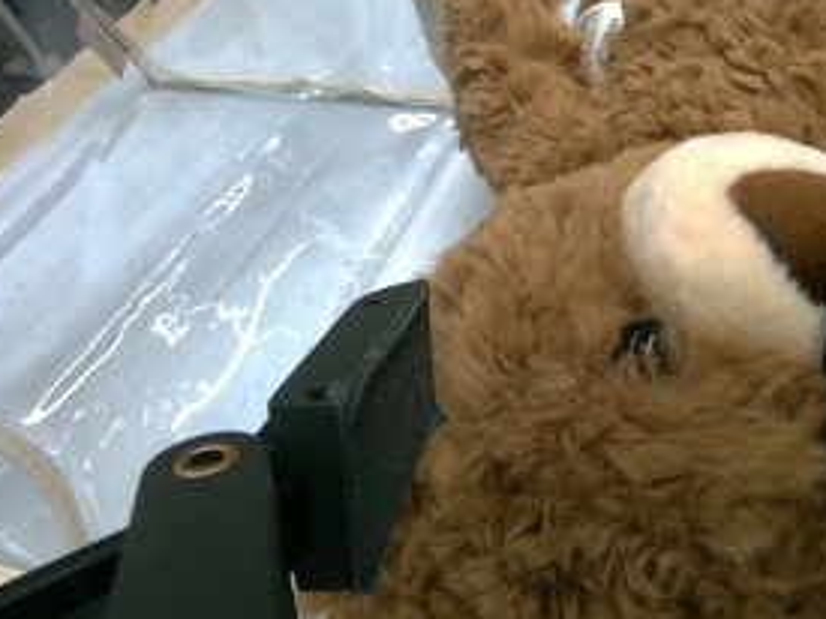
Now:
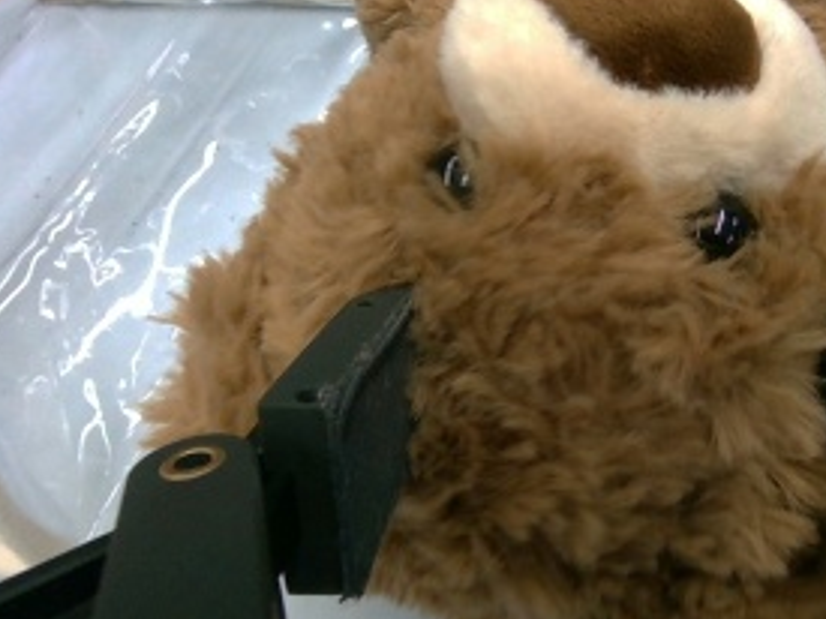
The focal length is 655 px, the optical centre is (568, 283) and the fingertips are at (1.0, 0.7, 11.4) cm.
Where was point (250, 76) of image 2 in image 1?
[331, 164]
